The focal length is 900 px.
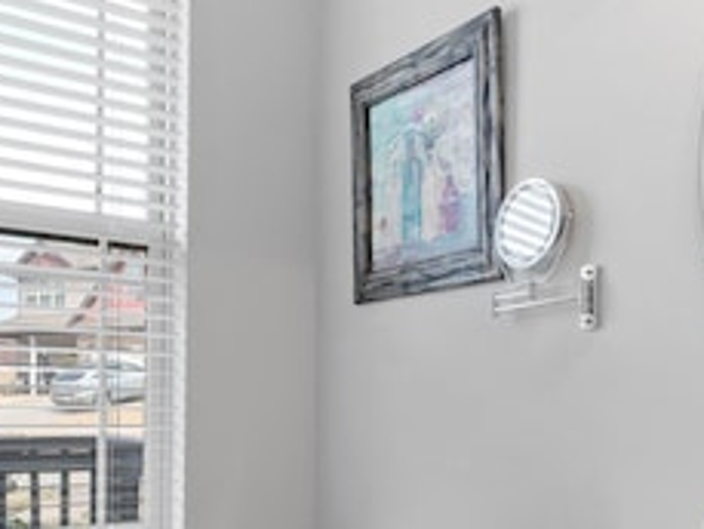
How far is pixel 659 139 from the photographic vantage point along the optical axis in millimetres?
1557

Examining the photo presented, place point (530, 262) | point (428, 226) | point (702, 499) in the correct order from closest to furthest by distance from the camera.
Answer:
1. point (702, 499)
2. point (530, 262)
3. point (428, 226)

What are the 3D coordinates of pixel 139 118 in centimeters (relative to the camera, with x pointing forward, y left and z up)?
(236, 51, 34)

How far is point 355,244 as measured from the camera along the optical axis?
2325mm

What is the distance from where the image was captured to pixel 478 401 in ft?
6.22

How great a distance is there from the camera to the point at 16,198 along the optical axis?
2.19 meters

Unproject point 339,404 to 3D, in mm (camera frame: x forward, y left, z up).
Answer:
(2369, 26, -378)

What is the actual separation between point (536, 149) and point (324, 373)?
0.94 metres

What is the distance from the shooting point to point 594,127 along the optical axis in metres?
1.69

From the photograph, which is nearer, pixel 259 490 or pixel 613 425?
pixel 613 425

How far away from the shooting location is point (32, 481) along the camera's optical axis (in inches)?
83.4

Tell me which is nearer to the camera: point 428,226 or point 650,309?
point 650,309

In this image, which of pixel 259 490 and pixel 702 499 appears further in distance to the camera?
pixel 259 490

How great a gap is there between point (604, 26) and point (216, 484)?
142cm

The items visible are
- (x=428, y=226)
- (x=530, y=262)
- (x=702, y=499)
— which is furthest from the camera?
(x=428, y=226)

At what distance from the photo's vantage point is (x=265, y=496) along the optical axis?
2361mm

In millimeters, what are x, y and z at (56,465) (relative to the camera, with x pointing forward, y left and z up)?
(2148, 685, -483)

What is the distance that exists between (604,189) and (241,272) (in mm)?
1079

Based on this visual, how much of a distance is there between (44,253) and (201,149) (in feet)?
1.53

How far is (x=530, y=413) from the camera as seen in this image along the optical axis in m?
1.76

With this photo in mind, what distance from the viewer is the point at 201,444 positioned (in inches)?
89.9

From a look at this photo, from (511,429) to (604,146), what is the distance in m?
0.58

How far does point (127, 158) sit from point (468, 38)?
889mm
